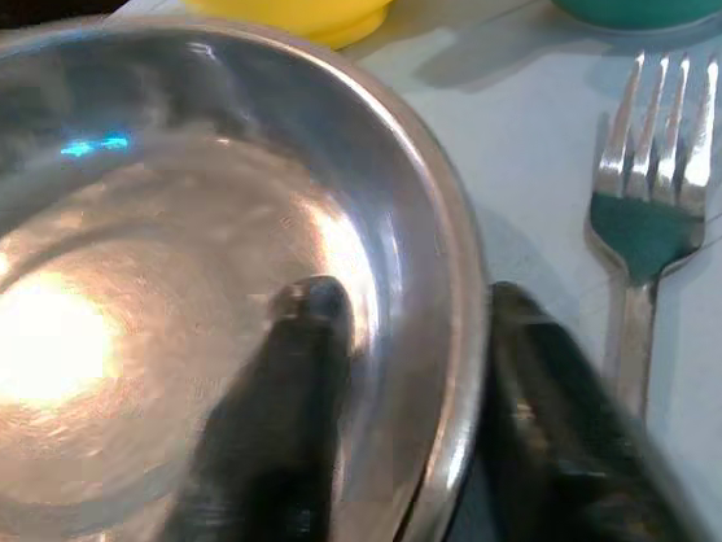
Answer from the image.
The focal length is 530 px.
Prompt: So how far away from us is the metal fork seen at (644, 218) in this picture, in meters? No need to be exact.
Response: Roughly 0.12 m from the viewpoint.

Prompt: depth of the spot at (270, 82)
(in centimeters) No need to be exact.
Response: 13 cm from the camera.

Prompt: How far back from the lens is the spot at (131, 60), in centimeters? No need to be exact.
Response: I'd estimate 14 cm.

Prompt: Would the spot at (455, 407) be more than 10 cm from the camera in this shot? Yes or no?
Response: no

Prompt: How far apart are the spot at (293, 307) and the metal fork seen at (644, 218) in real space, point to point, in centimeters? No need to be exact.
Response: It's about 8 cm.

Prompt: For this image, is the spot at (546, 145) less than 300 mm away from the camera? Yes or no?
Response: yes

